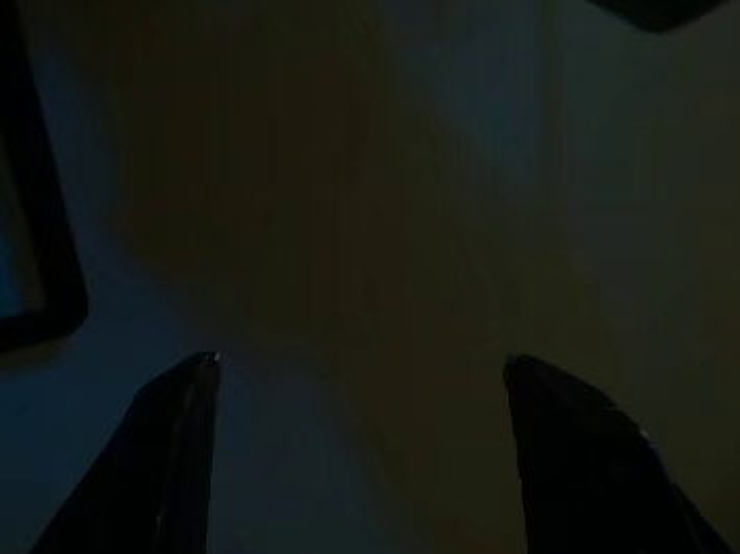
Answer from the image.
Can you tell me which is farther away, the point at (19, 19) or the point at (534, 163)? Tell me briefly.
That would be the point at (534, 163).
I'd like the distance from the camera to the point at (518, 86). Tell me briefly.
Maybe 254 mm.
is the point at (3, 242) behind the point at (169, 496) depth-wise
True or false?
true
From the camera's point of view, is the point at (80, 267) or the point at (184, 409) farther away? Tell me briefly.
The more distant is the point at (80, 267).
How far apart are the point at (169, 496) and the point at (518, 86) in real space, point to point? Tell me briefly.
My estimate is 199 mm.
